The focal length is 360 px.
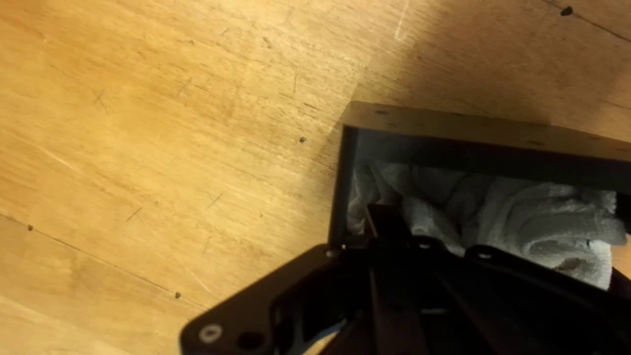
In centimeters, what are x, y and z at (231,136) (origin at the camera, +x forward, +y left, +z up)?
(25.9, 6.1, 3.1)

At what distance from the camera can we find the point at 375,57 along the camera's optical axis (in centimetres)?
23.5

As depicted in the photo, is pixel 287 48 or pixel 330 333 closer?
pixel 330 333

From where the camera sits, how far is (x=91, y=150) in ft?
0.901

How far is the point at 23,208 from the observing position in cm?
29.5

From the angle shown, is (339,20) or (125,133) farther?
(125,133)

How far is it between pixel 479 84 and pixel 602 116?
80 millimetres

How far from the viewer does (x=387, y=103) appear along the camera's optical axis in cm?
24.2

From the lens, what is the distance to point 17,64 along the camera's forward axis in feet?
0.863

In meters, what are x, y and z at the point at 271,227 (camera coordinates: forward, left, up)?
(0.275, 0.034, -0.036)

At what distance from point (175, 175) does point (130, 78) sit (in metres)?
0.075

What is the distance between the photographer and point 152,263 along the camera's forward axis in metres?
0.296

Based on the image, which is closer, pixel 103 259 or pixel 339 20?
pixel 339 20

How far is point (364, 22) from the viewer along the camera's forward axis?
9.06 inches

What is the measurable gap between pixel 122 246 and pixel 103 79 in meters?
0.131

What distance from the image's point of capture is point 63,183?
28.5cm

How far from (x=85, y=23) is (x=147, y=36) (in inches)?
1.79
